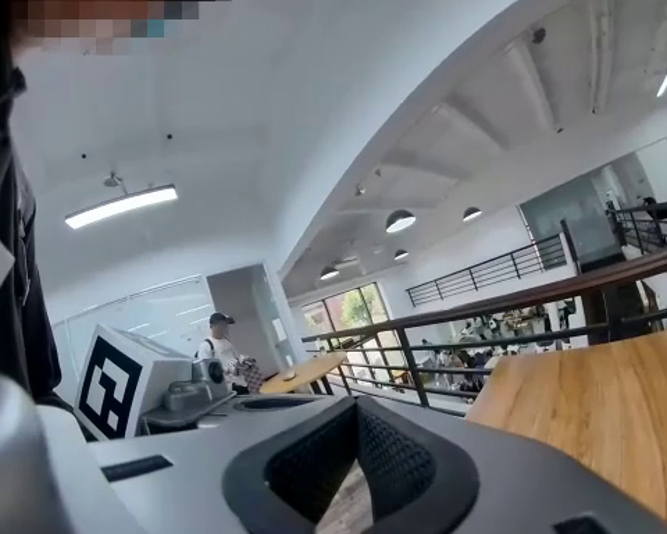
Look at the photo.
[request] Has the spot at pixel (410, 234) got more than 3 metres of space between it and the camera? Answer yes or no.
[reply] Yes.
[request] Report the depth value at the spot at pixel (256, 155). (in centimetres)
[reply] Close to 283.6 centimetres.
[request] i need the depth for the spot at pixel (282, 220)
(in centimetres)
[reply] Somewhere near 291.8 centimetres.
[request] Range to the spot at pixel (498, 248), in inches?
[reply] It's roughly 202.9 inches from the lens.
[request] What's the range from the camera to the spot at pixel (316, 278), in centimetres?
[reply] 657.8 centimetres or so.
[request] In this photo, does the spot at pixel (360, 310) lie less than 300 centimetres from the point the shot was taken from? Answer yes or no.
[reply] No.
